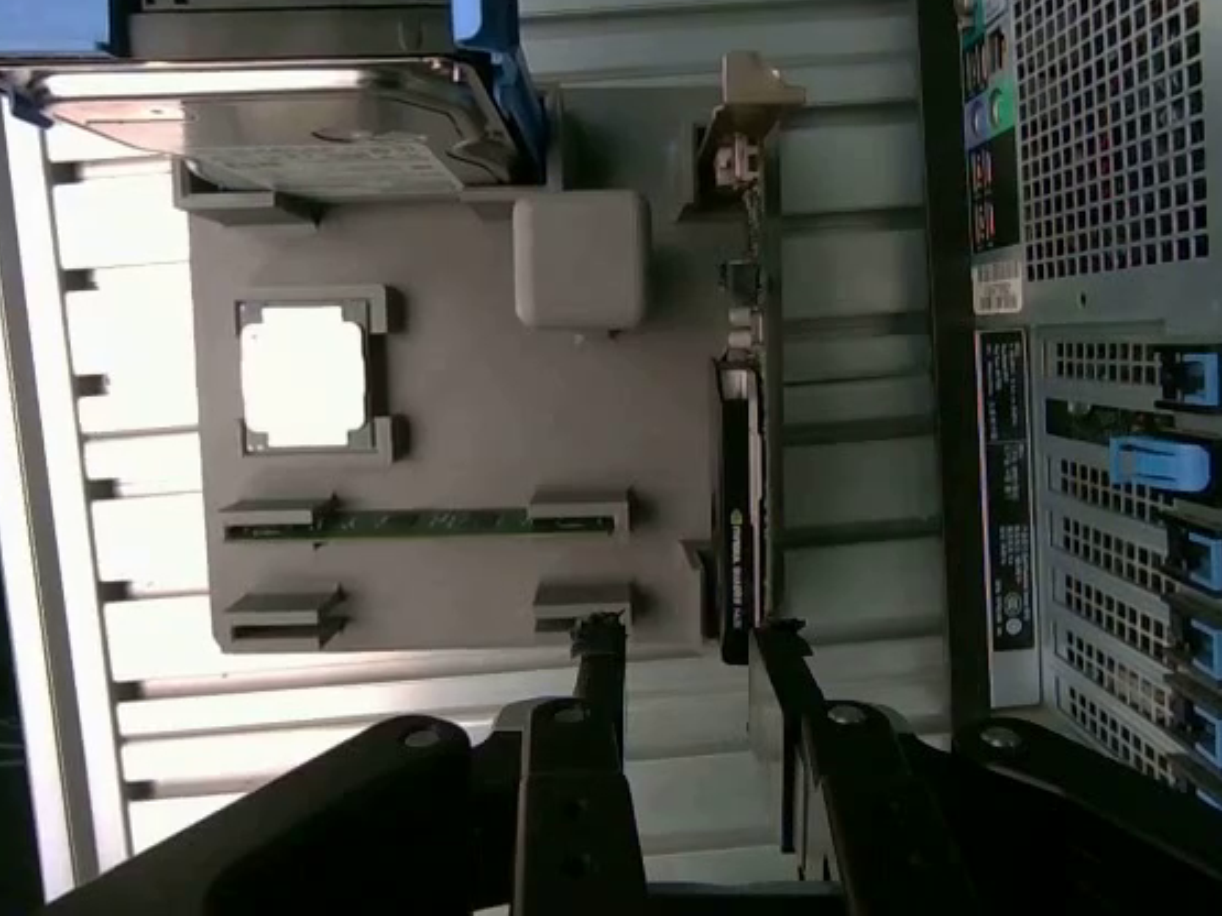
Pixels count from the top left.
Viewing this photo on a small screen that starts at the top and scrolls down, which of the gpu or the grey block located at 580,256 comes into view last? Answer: the gpu
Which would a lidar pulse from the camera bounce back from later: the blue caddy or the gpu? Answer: the gpu
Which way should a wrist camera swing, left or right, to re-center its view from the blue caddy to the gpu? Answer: right
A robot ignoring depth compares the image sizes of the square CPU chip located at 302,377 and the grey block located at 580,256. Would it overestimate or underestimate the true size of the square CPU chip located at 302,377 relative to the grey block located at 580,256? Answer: underestimate
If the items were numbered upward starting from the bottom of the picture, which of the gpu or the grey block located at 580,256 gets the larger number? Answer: the grey block
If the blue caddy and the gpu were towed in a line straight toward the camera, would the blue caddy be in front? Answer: yes
